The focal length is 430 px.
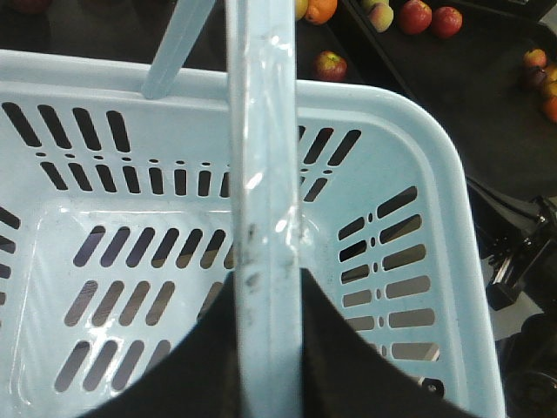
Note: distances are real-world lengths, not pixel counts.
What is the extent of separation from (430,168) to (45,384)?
0.266 metres

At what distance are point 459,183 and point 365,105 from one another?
6.1 cm

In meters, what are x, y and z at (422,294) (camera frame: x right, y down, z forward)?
(0.080, 0.053, 0.223)

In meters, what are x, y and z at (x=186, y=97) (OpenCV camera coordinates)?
(-0.040, -0.047, 0.217)

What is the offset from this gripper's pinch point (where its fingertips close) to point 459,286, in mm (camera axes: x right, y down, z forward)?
(90, 14, 82)

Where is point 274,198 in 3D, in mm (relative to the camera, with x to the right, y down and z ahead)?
(2, 2, 90)

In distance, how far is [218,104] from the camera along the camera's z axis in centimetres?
21.9

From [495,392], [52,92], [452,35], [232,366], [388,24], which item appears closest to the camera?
[232,366]

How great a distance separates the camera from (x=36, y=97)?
20.8 centimetres

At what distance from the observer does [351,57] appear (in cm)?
105.9

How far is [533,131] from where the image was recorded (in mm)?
1252

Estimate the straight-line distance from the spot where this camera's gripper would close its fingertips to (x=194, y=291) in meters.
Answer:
0.210

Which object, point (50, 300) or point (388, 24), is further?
point (388, 24)

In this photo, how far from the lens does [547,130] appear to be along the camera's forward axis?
51.18 inches

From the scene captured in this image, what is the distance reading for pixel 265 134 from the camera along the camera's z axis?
0.303 ft

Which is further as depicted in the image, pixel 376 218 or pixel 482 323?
pixel 376 218

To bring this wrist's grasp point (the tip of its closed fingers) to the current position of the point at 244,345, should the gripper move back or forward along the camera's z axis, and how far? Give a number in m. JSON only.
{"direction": "back", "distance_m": 0.036}

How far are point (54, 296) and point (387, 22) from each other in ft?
3.652

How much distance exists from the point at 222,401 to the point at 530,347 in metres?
0.429

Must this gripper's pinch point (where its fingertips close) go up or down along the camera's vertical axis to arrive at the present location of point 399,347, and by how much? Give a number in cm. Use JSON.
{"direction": "down", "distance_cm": 5.9}

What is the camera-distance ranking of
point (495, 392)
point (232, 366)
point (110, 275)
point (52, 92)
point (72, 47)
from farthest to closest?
point (72, 47) > point (110, 275) > point (52, 92) > point (495, 392) > point (232, 366)

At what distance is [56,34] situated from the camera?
727 mm

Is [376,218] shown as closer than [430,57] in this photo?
Yes

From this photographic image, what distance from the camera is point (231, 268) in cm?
33.5

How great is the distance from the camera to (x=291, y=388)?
0.082m

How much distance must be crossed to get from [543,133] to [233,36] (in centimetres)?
144.2

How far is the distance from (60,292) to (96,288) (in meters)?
0.022
